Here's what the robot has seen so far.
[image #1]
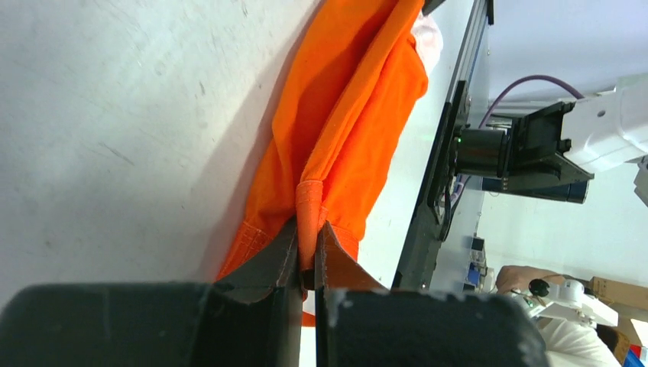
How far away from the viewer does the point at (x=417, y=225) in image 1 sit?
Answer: 38.1 cm.
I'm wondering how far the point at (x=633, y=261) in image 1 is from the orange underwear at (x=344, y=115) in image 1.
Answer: 248.5 cm.
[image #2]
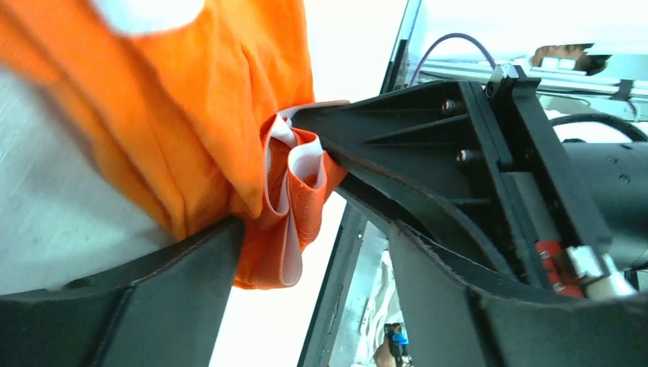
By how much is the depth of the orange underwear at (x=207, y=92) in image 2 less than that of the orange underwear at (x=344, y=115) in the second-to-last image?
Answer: 6.0 cm.
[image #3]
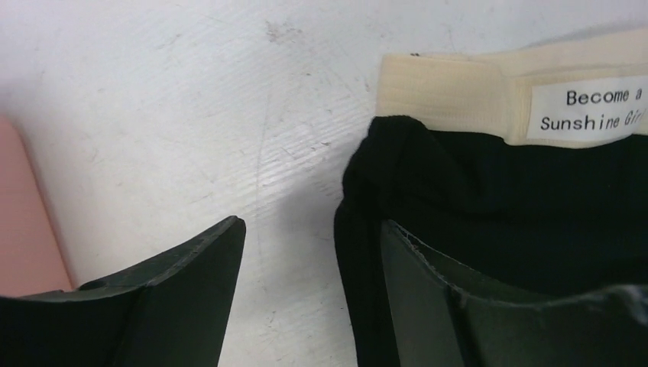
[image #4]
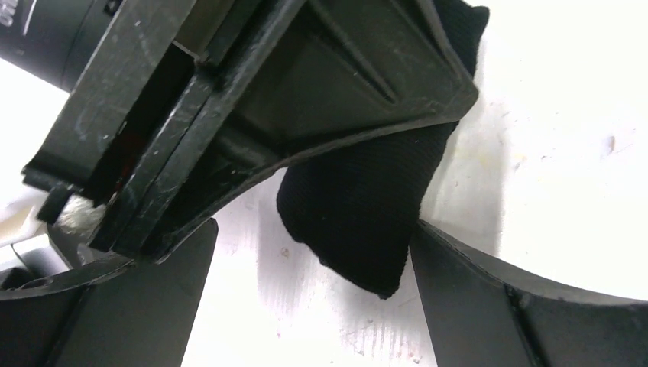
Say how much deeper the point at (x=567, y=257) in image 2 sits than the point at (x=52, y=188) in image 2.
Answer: 2.3 cm.
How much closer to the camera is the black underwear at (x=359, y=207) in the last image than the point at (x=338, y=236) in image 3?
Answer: 6.7 cm.
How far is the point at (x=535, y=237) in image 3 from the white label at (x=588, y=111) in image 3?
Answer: 6.5 cm.
